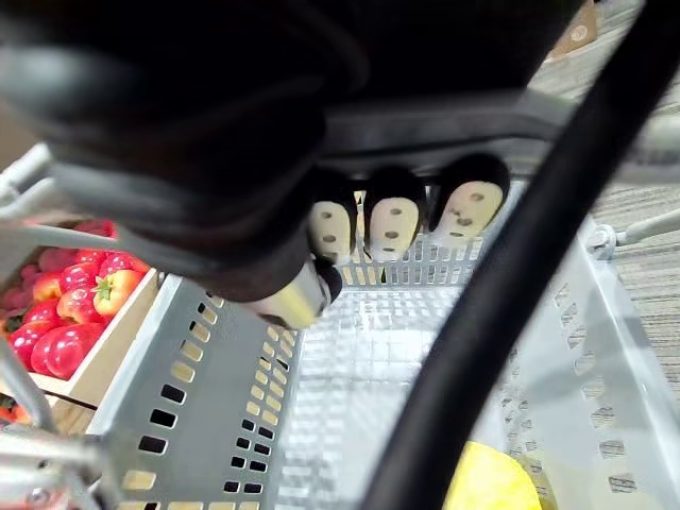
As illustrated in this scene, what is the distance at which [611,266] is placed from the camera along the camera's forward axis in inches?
6.79

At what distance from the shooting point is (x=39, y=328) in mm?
510

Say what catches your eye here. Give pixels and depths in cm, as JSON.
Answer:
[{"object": "handle", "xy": [445, 116], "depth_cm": 6.6}]

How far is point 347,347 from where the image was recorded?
348 mm

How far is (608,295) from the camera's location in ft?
0.539

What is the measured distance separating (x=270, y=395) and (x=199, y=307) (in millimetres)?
120

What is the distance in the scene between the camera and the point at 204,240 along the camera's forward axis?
0.061 m

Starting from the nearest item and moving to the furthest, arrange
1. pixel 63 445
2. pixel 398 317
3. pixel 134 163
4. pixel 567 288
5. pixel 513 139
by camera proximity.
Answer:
1. pixel 134 163
2. pixel 513 139
3. pixel 63 445
4. pixel 567 288
5. pixel 398 317

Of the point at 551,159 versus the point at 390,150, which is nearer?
the point at 551,159

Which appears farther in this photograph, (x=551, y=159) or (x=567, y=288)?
(x=567, y=288)

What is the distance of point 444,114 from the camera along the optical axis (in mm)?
66

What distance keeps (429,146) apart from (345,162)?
0.020 m

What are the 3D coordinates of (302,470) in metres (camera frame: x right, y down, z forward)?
(-0.027, 0.188, 0.298)

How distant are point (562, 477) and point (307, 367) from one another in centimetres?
22.7

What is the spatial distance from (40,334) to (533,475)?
0.658 m

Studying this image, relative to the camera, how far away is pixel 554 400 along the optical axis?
0.679 ft

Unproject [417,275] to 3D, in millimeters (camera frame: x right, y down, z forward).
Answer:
(92, 9, 345)

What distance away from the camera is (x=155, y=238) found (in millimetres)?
62
